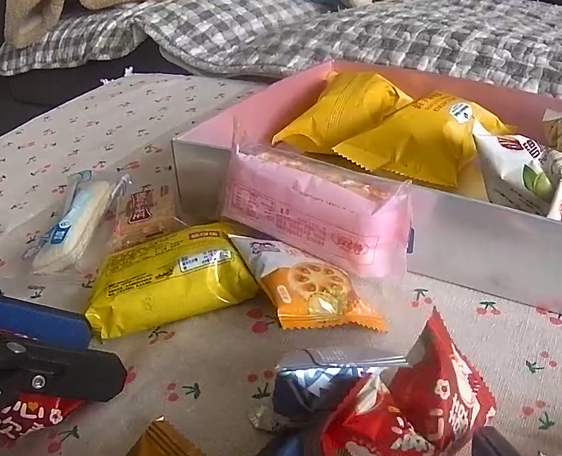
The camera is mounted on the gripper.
Query: quick q: the spot at pixel 357,453 farther from cam than the spot at pixel 457,205?
A) No
B) Yes
Result: A) No
Query: Could you estimate how far the spot at pixel 164,165 is from the camera?
A) 194mm
B) 391mm
Result: B) 391mm
Query: Between the spot at pixel 164,165 and the spot at pixel 316,276, how far is it?
A) 109mm
B) 213mm
Result: B) 213mm
Query: How far is the spot at pixel 457,205 from the spot at pixel 357,453?
A) 129mm
B) 205mm
C) 520mm
D) 326mm
Result: A) 129mm
Query: how far between the spot at pixel 191,427 and the spot at pixel 414,49
A) 732mm
B) 395mm
Result: B) 395mm
